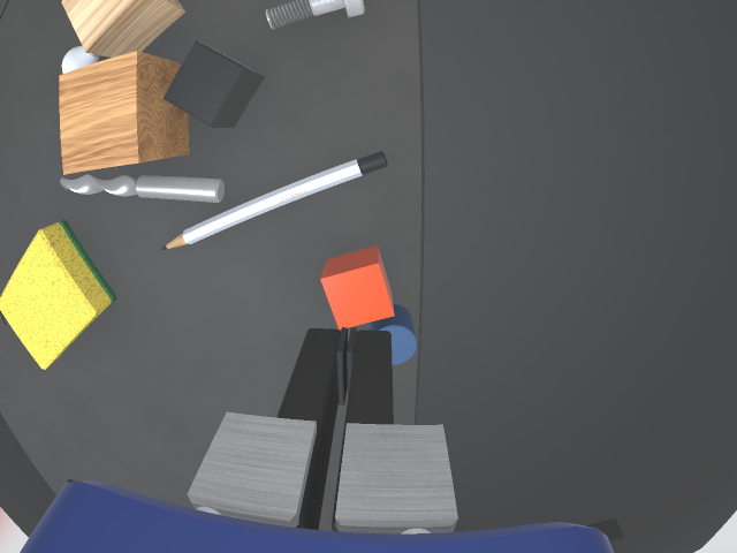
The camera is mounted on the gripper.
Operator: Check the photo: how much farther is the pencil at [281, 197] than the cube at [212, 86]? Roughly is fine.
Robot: About 43 millimeters further away.
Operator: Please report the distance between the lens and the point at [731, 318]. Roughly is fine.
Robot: It's 1182 millimeters away.
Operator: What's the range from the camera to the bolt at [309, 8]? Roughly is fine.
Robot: It's roughly 144 millimeters from the lens.
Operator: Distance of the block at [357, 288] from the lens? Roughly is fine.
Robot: It's about 181 millimeters away.
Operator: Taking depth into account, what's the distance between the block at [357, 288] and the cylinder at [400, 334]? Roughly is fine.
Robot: It comes to 36 millimeters.
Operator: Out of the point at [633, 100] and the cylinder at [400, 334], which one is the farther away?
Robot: the point at [633, 100]
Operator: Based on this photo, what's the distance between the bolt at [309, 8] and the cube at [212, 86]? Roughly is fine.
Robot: approx 60 millimeters
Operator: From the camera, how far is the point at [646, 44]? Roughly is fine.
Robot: The depth is 805 millimeters.
